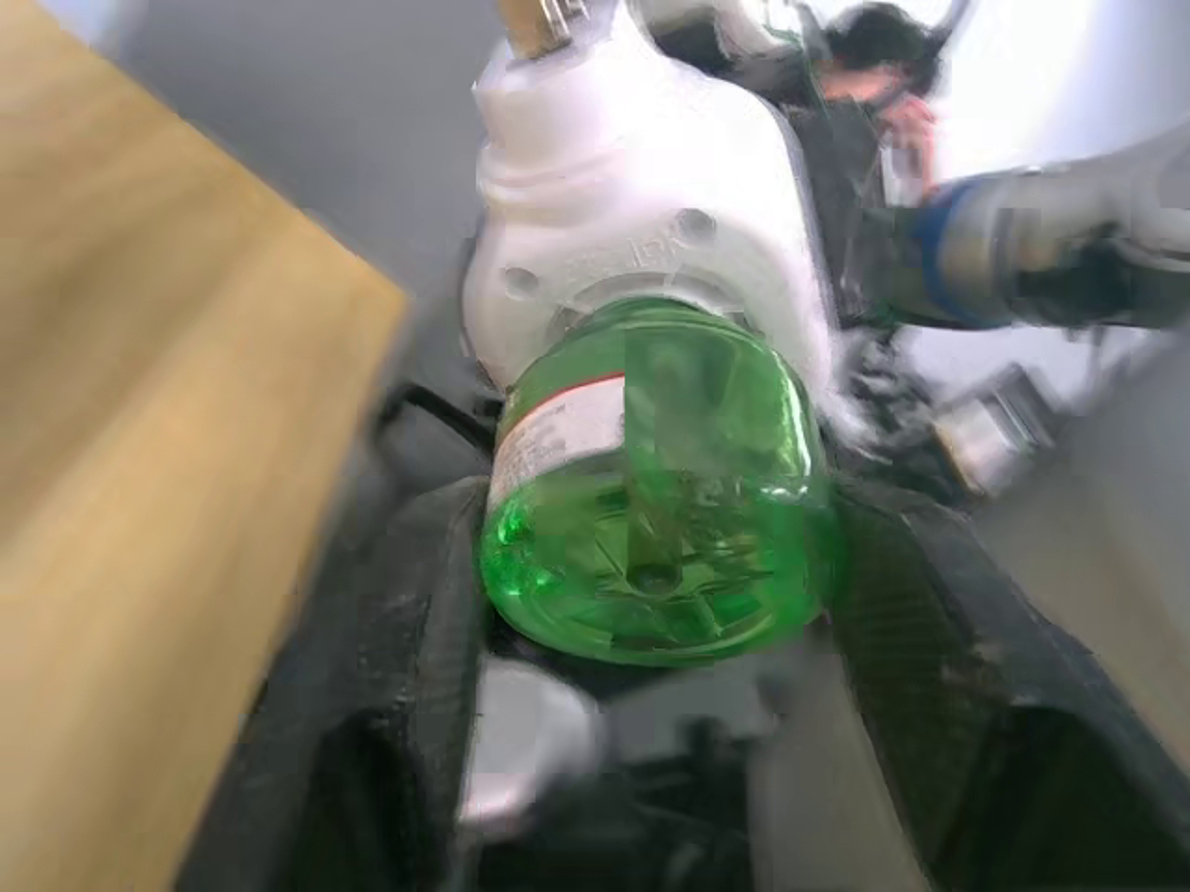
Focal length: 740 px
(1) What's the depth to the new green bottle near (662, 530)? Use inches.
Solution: The camera is 3.2 in from the new green bottle near (662, 530).
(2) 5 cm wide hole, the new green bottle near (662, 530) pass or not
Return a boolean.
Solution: True
